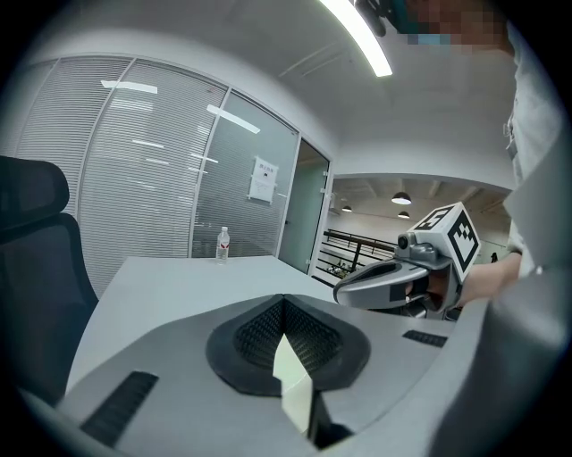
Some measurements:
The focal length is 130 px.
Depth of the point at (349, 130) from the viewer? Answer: 6.5ft
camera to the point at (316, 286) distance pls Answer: 2.1ft
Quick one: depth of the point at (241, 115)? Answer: 3.3ft
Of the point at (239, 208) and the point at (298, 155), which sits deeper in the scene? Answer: the point at (298, 155)
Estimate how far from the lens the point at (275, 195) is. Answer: 4.8ft
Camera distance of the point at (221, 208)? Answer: 3.7ft
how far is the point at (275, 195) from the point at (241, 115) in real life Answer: 2.9ft
